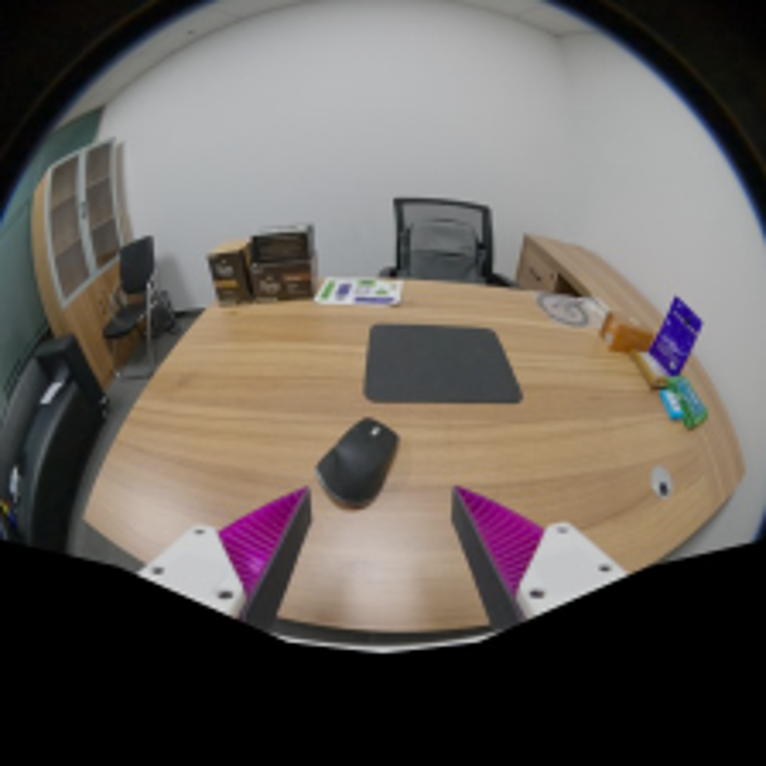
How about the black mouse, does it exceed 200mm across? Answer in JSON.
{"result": false}

